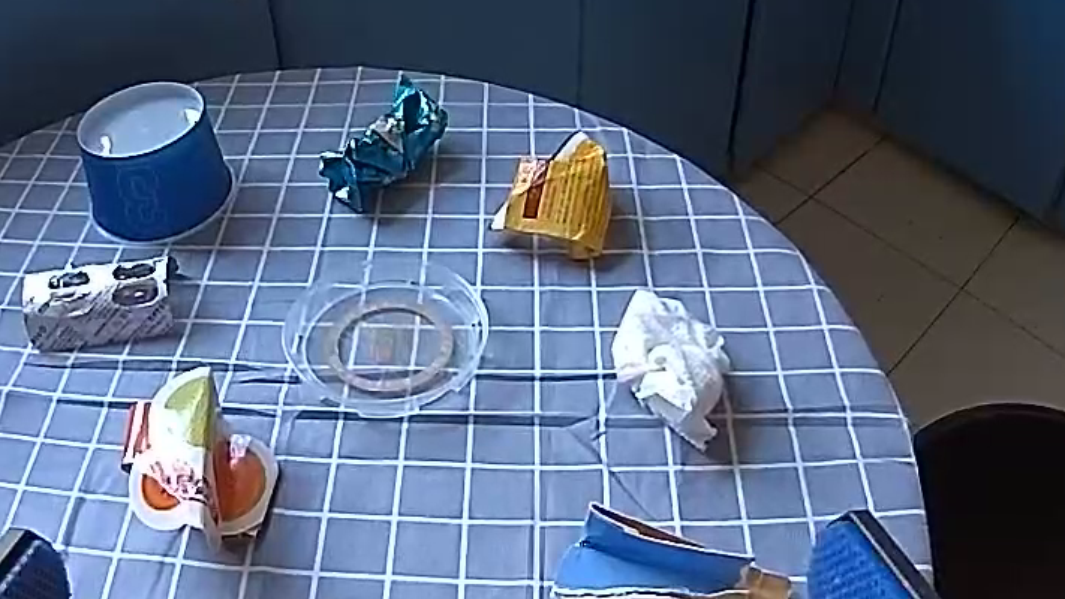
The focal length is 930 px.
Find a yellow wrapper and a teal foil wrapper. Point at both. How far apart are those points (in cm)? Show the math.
Yellow wrapper: pixel (562, 196), depth ~ 44.2 cm
Teal foil wrapper: pixel (385, 141), depth ~ 48.7 cm
Gap in the image plane ~ 9.4 cm
Depth gap = 48.7 - 44.2 = 4.5 cm
Distance = sqrt(gap in the image plane**2 + depth gap**2) = sqrt(9.4**2 + 4.5**2) = 10.4 cm
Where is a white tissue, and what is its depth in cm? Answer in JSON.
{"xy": [674, 358], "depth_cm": 35.8}
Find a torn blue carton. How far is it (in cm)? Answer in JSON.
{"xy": [667, 590], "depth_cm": 28.6}
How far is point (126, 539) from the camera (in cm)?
34.1
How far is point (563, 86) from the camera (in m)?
1.044
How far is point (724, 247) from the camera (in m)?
0.446
